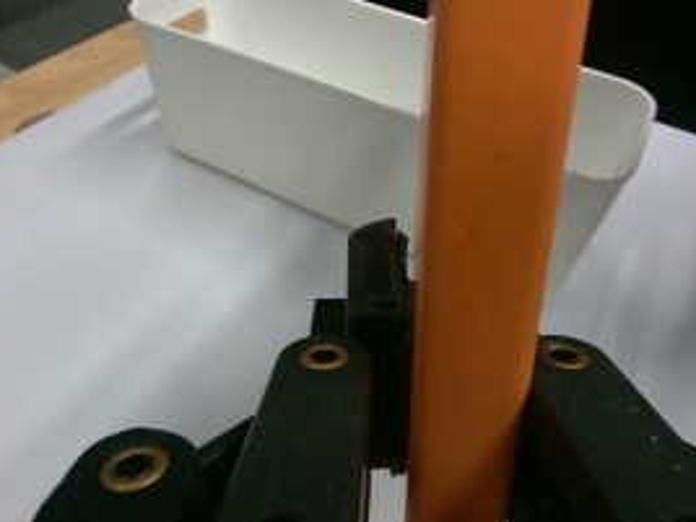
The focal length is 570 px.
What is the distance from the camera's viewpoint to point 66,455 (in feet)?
0.77

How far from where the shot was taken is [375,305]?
0.291 feet

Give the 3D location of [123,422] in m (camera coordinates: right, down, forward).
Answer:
(-0.097, 0.070, 0.246)

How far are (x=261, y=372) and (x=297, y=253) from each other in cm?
7.8

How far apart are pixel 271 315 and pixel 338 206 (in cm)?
7.5

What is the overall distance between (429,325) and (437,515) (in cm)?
2.7

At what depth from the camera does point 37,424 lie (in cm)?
24.3

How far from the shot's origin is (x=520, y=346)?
65 mm

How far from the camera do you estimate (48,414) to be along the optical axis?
0.25 metres

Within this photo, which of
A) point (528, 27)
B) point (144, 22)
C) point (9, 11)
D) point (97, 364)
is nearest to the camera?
point (528, 27)

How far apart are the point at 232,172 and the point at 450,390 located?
304 mm

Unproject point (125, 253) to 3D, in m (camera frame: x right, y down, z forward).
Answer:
(-0.122, -0.004, 0.312)

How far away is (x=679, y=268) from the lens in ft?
1.08

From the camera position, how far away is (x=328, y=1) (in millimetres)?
342

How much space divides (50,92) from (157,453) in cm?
47.5

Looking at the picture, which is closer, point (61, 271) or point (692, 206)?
point (61, 271)

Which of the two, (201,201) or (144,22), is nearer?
(144,22)

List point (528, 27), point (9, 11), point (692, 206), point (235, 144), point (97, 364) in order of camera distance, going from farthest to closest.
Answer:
point (9, 11) → point (692, 206) → point (235, 144) → point (97, 364) → point (528, 27)

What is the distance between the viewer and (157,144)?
379 mm

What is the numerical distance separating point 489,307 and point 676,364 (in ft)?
0.89

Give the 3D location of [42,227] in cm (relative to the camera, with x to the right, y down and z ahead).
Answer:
(-17.3, -1.9, 32.2)

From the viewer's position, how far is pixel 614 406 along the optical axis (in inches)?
2.57

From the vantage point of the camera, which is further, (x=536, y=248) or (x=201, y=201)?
(x=201, y=201)
